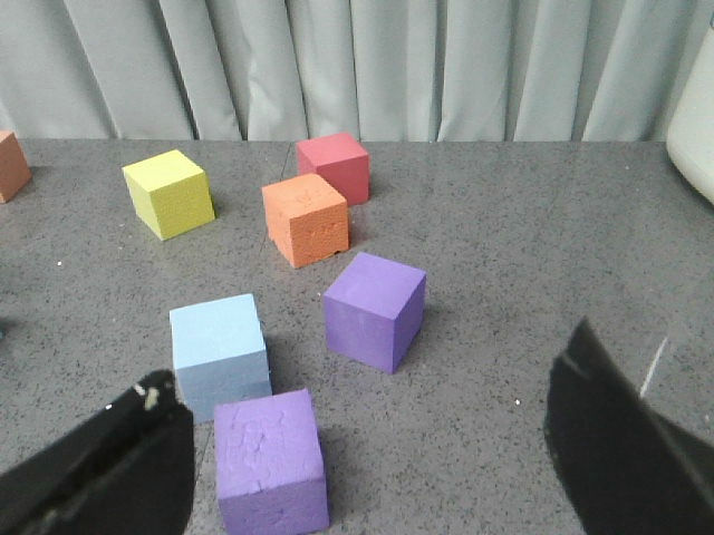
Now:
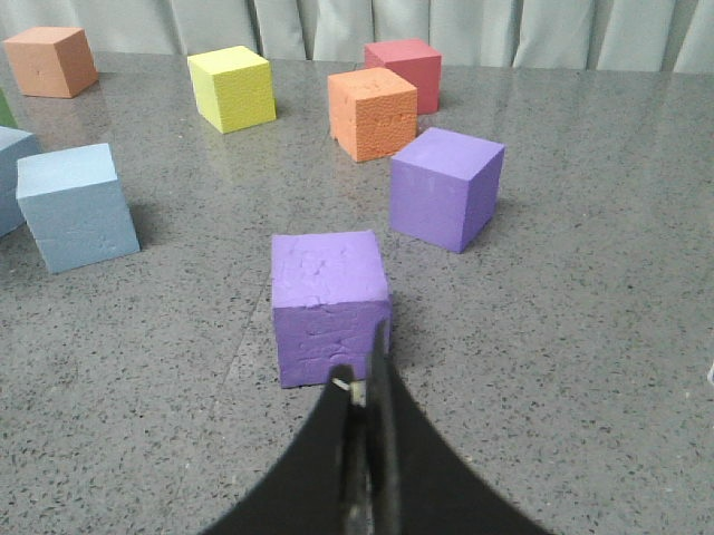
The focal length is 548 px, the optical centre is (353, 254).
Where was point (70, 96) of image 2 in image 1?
[4, 201]
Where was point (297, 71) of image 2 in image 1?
[233, 157]
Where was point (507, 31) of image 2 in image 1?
[429, 110]
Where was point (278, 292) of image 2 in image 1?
[222, 479]
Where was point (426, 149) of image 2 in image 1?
[355, 281]
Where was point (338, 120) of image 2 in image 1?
[275, 228]
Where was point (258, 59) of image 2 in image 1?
[193, 168]
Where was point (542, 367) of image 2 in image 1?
[466, 501]
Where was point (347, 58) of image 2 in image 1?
[282, 137]
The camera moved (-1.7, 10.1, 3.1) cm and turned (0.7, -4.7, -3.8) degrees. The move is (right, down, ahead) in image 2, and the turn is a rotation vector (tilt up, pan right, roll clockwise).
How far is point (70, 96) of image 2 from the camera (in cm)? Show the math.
In image 1: (4, 201)
Lens distortion: small
With the camera's turn undone = (4, 201) rotated by (-0.7, 4.7, 3.8) degrees = (68, 190)
Disparity in y = 190 - 96 = 94 px
Pixels from centre = 190 - 254 = -64 px
Depth = (focal length × move down - pixels from centre × move ahead) / disparity = (548 × 10.1 - (-64) × 3.1) / 94 = (5534.8 - (-198.4)) / 94 = 5733.2 / 94 = 61.0 cm
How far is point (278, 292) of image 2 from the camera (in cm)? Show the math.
In image 1: (222, 479)
Lens distortion: small
With the camera's turn undone = (222, 479) rotated by (-0.7, 4.7, 3.8) degrees = (254, 475)
Disparity in y = 475 - 292 = 183 px
Pixels from centre = 475 - 254 = 221 px
Depth = (focal length × move down - pixels from centre × move ahead) / disparity = (548 × 10.1 - 221 × 3.1) / 183 = (5534.8 - 685.1) / 183 = 4849.7 / 183 = 26.5 cm
